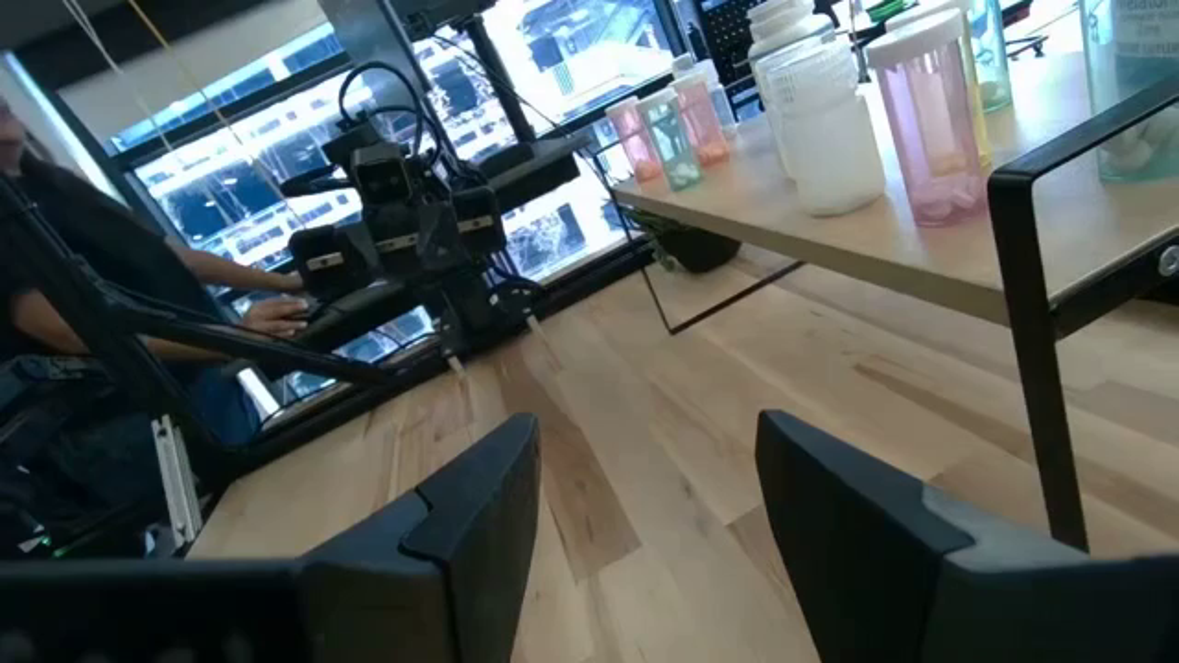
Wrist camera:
Am I right that the white bottle at pixel <820, 109> is wider than 6 cm?
nope
Which object lies further away from the lens, the white bottle at pixel <820, 109> or the pink bottle at pixel <914, 56>?
white bottle
Before I go further, how long is the white bottle at pixel <820, 109>? Use centimetres.
6.3
How far is it from the white bottle at pixel <820, 109> over to the pink bottle at pixel <914, 56>? Use centimetres.
5.2
